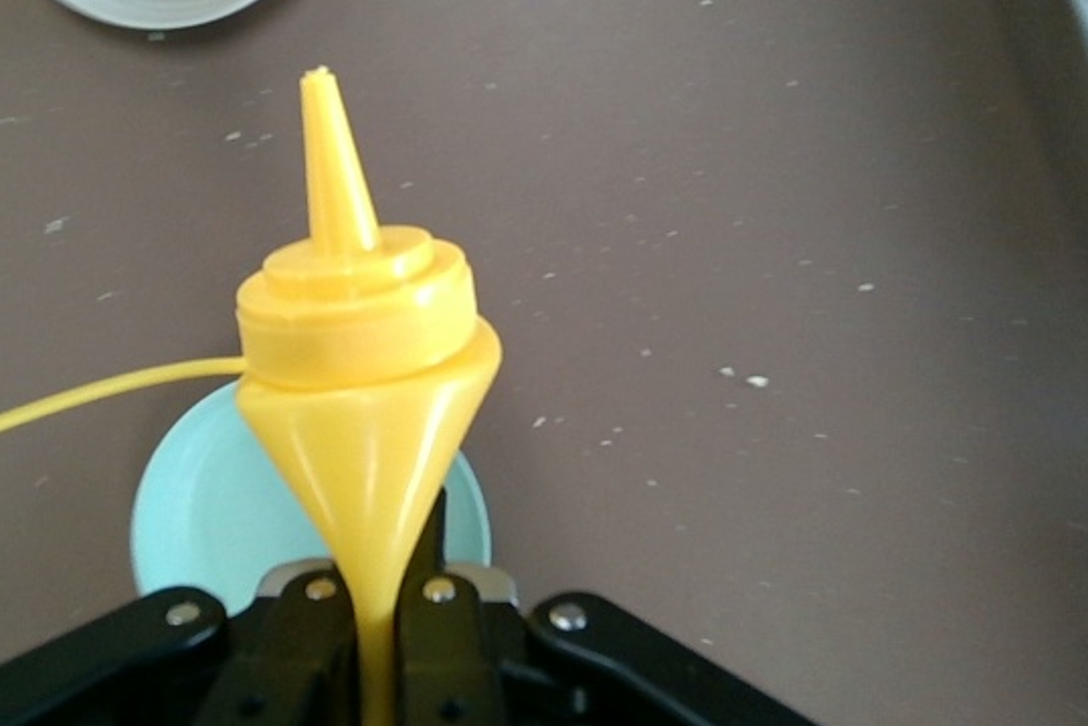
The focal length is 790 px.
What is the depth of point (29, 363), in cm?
45.8
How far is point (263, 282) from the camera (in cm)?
12.6
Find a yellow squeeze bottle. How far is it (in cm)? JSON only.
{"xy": [373, 354], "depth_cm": 11.4}
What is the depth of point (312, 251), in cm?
12.8
